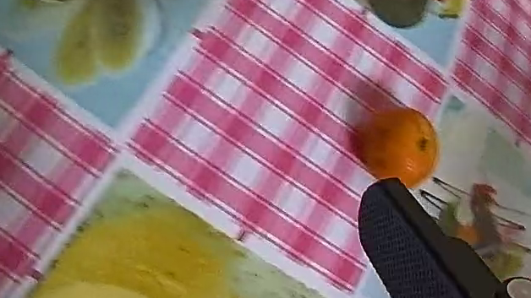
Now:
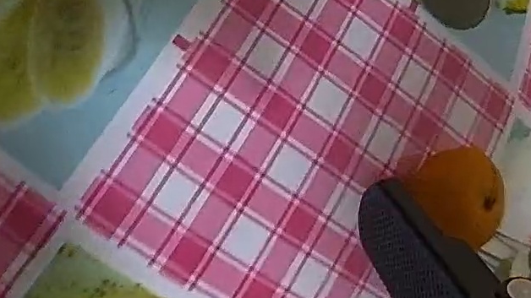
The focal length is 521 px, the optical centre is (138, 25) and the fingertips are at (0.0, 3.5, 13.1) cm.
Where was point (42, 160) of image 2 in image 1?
[103, 110]
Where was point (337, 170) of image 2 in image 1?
[310, 125]
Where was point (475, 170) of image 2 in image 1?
[413, 125]
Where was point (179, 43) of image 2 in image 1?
[195, 33]
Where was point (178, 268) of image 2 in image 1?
[200, 189]
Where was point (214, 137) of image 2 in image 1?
[222, 98]
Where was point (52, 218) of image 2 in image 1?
[110, 150]
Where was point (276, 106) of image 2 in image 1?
[264, 79]
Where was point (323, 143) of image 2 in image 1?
[300, 105]
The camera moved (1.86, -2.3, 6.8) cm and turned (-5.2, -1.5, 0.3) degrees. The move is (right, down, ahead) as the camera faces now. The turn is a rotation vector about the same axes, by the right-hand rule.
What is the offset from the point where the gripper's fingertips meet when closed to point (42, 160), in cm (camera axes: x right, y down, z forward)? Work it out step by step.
Match in image 1: (103, 110)
Lens distortion: small
With the camera's turn undone = (103, 110) rotated by (5.2, 1.5, -0.3) degrees = (117, 62)
Disparity in y = 62 - 160 = -98 px
Pixels from centre = 62 - 25 = 37 px
Depth = (focal length * move down - pixels from centre * move ahead) / disparity = (521 * (-2.3) - 37 * 6.8) / (-98) = (-1198.3 - 251.6) / (-98) = -1449.9 / (-98) = 14.8 cm
Right of the camera ≈ -2.8 cm
Down from the camera ≈ 4.0 cm
From the fingertips = (right, down, depth) - fingertips = (-2.8, 4.0, 14.8) - (0.0, 3.5, 13.1) = (-2.8, 0.5, 1.7) cm
Between the fingers? no
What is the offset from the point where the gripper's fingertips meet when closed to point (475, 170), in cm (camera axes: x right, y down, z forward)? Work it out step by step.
Match in image 1: (413, 125)
Lens distortion: too large to triangulate
Depth ≈ 13.1 cm
Right of the camera ≈ 10.3 cm
Down from the camera ≈ 4.4 cm
From the fingertips = (right, down, depth) - fingertips = (10.3, 4.4, 13.1) - (0.0, 3.5, 13.1) = (10.3, 0.9, 0.0) cm
Between the fingers? no
